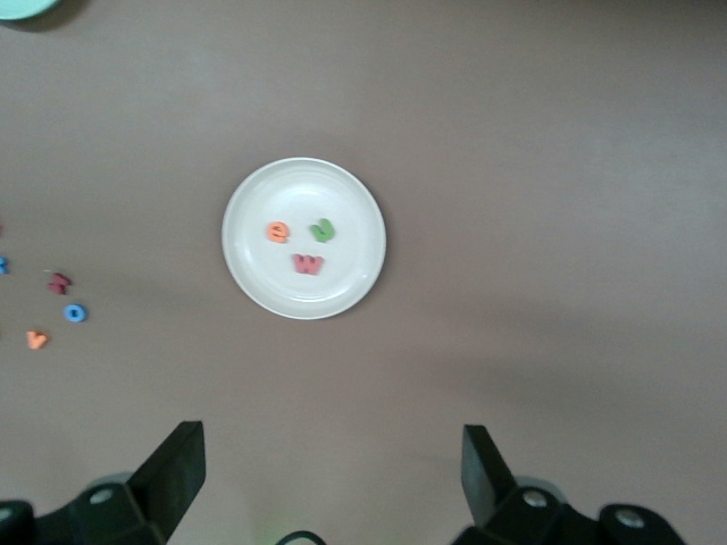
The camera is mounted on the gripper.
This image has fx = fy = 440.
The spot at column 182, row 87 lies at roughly 52.9 cm from the camera.
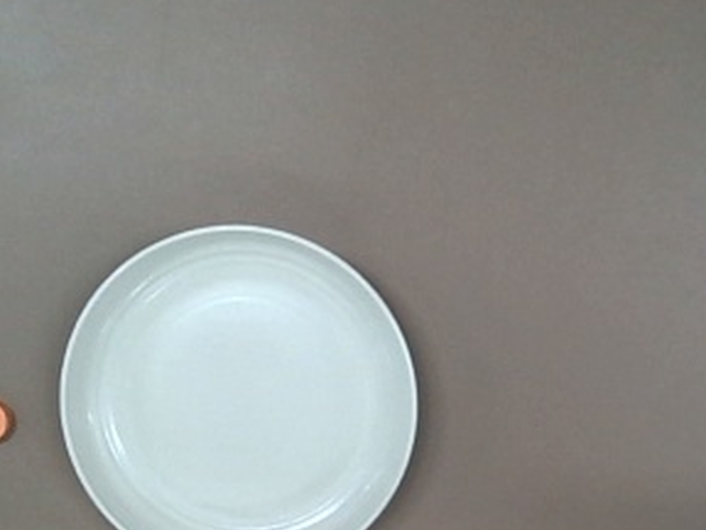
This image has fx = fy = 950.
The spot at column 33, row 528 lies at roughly 55.7 cm from the camera.
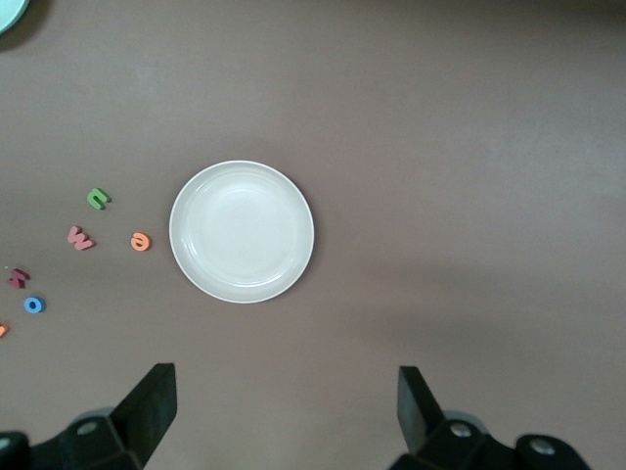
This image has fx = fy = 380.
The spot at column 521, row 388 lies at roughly 58.1 cm from the camera.
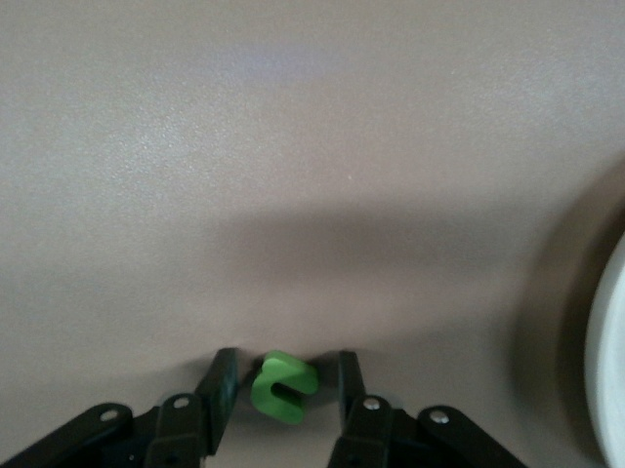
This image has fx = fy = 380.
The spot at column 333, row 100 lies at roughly 14.6 cm from the camera.
